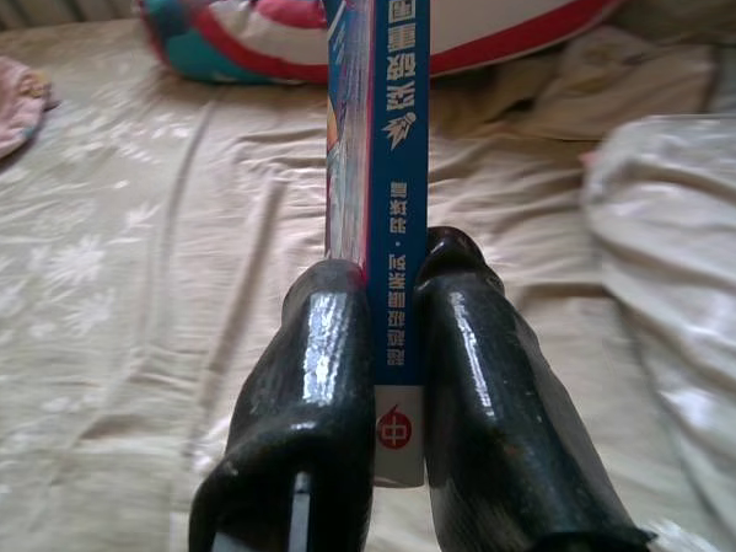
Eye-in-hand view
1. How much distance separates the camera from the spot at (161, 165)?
77.6cm
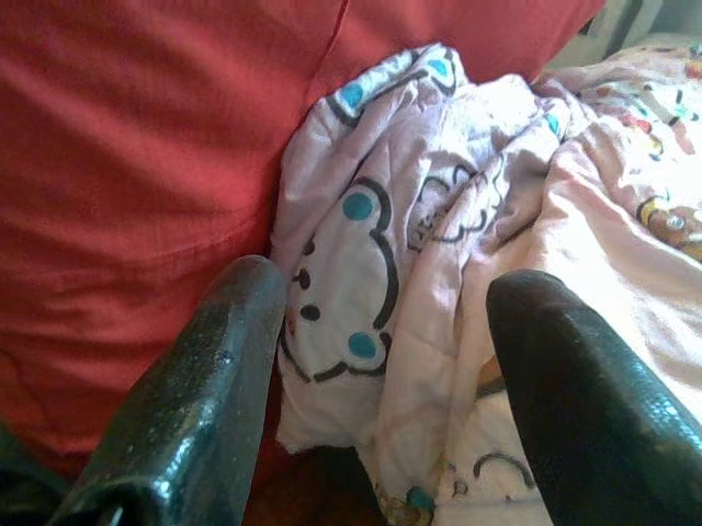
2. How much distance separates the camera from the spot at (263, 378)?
8.3cm
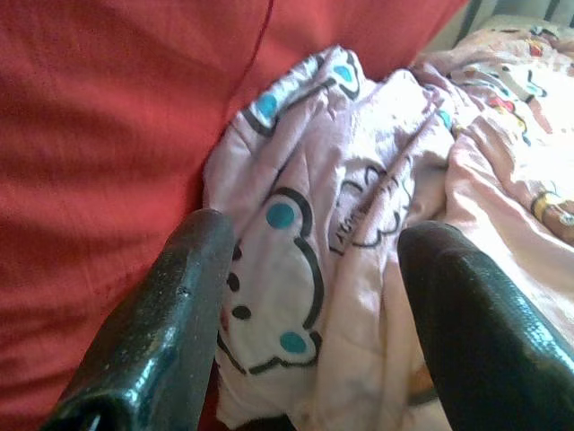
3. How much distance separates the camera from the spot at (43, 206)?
19.5cm
